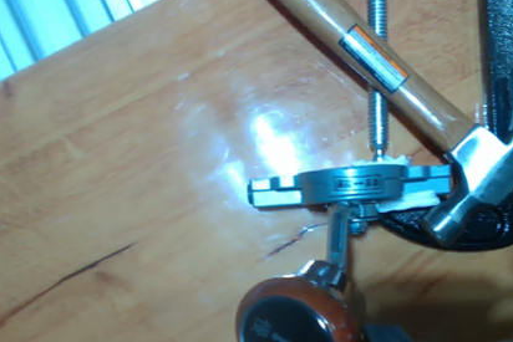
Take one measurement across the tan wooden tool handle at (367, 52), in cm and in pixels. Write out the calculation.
Actual span ≈ 2.7 cm
Endpoints: (354, 68), (380, 39)
Apparent span = sqrt((380 - 354)^2 + (68 - 39)^2) = 39 px
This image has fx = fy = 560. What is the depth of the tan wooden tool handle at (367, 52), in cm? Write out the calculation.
Depth = focal length * actual span / apparent span = 560 * 2.7 / 39 = 38.8 cm
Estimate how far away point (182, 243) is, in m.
0.455
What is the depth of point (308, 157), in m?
0.450
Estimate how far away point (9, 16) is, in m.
0.463
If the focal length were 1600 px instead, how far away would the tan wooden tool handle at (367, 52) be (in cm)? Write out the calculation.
Depth = focal length * actual span / apparent span = 1600 * 2.7 / 39 = 110.8 cm
